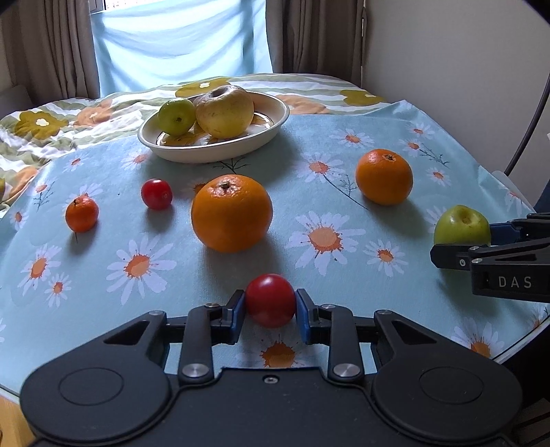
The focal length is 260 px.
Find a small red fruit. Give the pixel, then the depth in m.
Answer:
(270,300), 0.136 m

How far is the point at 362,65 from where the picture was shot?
3.909ft

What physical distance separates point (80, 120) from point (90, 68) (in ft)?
1.654

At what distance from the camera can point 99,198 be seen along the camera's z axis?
247 millimetres

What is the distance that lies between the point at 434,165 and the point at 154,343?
1.183 feet

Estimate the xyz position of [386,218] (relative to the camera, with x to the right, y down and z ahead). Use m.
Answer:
(0.106, -0.018, 0.220)

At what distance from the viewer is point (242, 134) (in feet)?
1.009

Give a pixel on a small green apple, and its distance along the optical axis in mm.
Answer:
[176,116], 286 mm

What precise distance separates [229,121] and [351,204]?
16.3cm

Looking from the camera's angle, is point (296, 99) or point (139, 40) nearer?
point (296, 99)

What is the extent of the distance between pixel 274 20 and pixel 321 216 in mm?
1450

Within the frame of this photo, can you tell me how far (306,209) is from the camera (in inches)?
8.94

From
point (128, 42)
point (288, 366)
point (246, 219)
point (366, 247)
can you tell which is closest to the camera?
point (288, 366)

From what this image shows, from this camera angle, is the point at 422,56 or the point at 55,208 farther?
the point at 422,56

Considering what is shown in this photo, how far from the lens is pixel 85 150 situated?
0.336 meters

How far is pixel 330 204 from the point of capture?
232 millimetres

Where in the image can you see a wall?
[463, 51]

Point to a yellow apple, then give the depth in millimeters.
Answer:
[225, 112], 260 millimeters

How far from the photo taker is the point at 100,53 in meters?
1.013

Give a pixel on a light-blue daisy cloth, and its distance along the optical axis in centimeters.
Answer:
(327, 237), 20.6 centimeters

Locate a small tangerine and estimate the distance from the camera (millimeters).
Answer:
[82,213], 199 millimeters

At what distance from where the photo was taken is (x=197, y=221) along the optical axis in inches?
6.84

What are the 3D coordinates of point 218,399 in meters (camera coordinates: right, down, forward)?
(-0.012, 0.038, 0.052)
